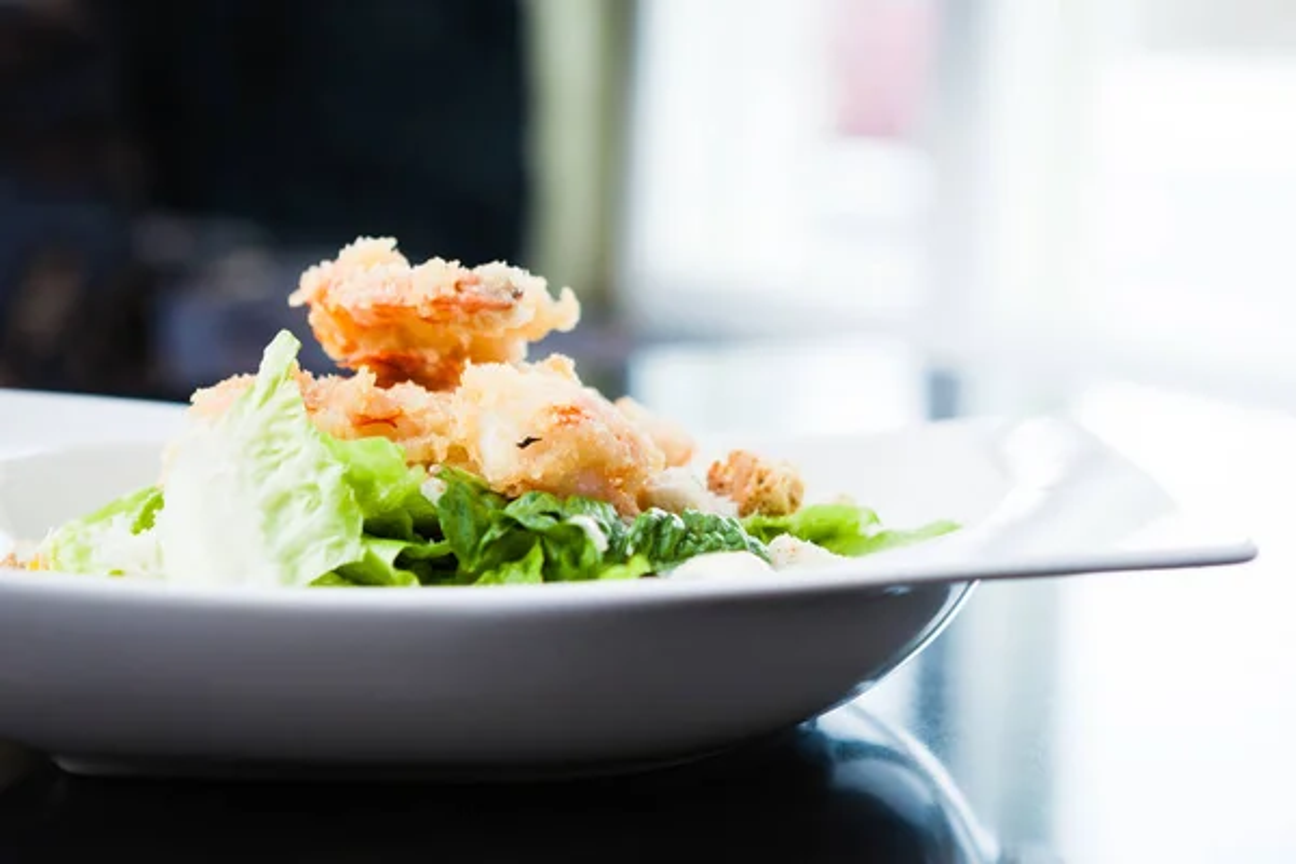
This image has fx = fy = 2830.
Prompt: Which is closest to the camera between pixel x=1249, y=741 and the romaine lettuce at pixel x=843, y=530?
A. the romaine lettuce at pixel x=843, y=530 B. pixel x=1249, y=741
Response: B

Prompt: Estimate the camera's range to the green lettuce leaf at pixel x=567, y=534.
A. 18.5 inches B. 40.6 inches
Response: A

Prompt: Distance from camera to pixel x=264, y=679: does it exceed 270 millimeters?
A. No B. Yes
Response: B

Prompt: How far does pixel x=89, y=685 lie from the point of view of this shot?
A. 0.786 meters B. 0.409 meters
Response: B

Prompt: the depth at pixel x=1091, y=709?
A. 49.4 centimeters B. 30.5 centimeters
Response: A

